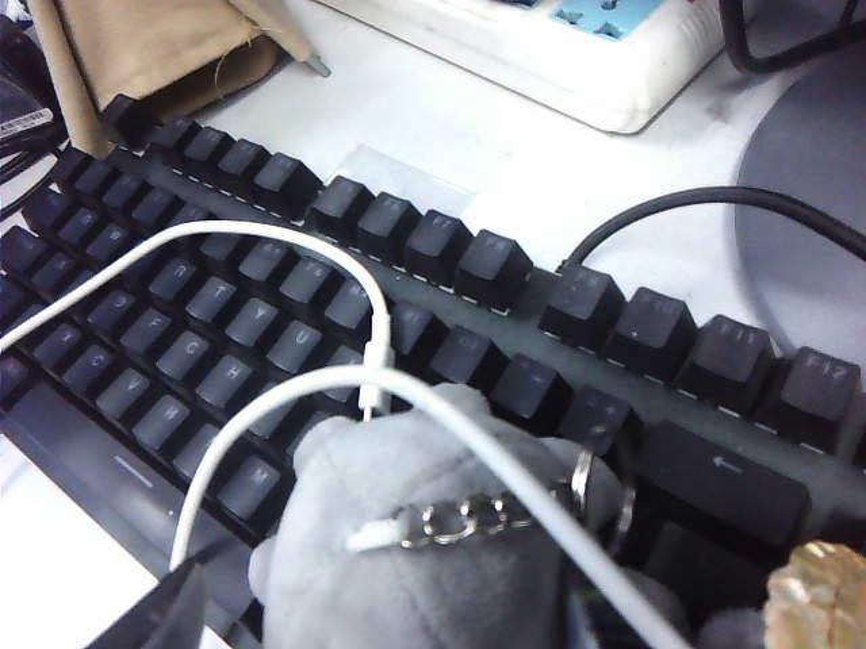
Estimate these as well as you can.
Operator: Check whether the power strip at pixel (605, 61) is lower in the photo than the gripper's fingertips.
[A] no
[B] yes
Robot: A
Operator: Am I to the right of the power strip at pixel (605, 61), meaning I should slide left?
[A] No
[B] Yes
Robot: A
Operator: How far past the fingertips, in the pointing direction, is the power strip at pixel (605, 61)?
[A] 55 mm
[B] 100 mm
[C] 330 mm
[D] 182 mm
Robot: D
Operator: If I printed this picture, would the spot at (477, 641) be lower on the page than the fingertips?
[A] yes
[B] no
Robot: A
